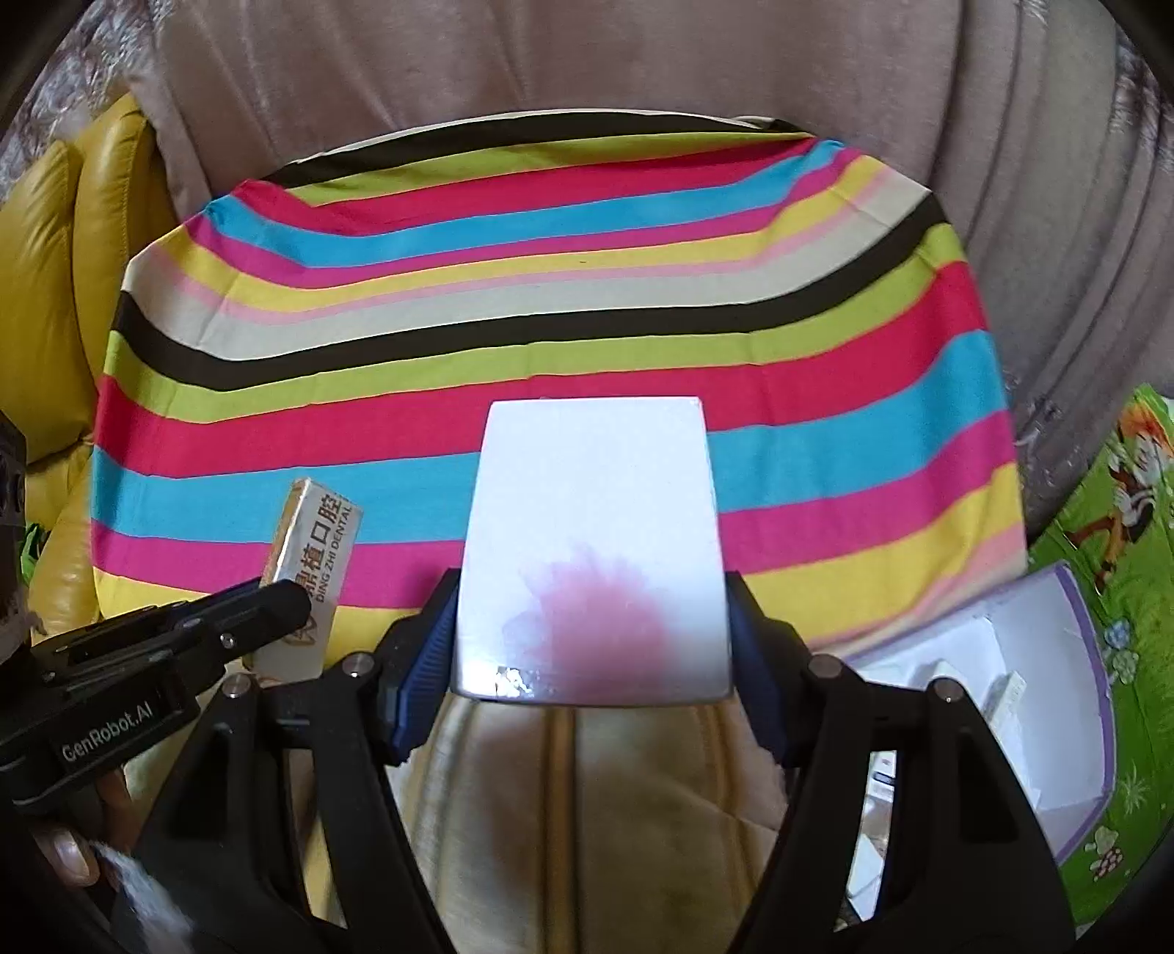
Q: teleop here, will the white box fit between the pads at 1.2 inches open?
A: Nope
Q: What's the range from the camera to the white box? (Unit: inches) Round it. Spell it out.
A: Four inches
